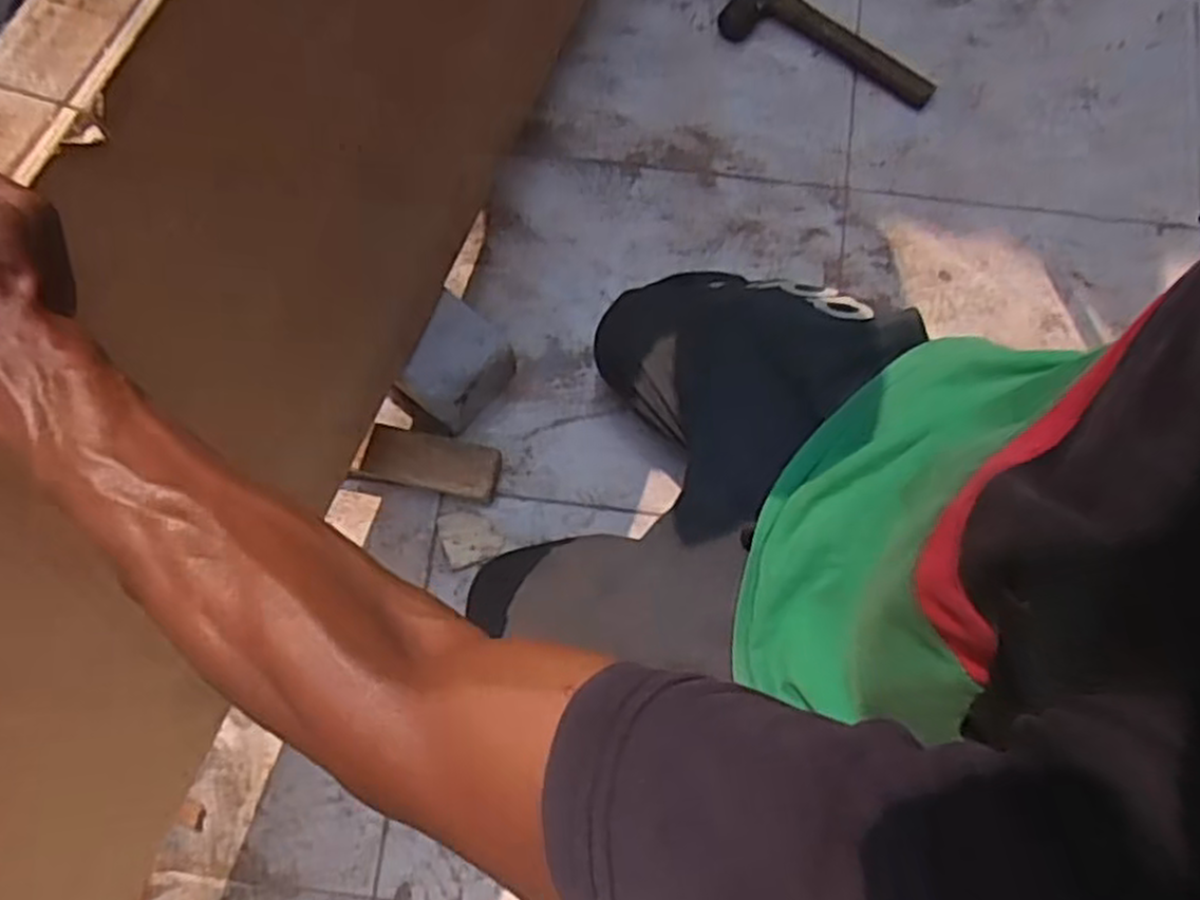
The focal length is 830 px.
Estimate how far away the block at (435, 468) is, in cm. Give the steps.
Edges: (362, 450), (499, 477)
True size: about 14.6 cm
Apparent size = sqrt((499 - 362)^2 + (477 - 450)^2) = 140 px
Depth = focal length * true size / apparent size = 830 * 14.6 / 140 = 86.6 cm
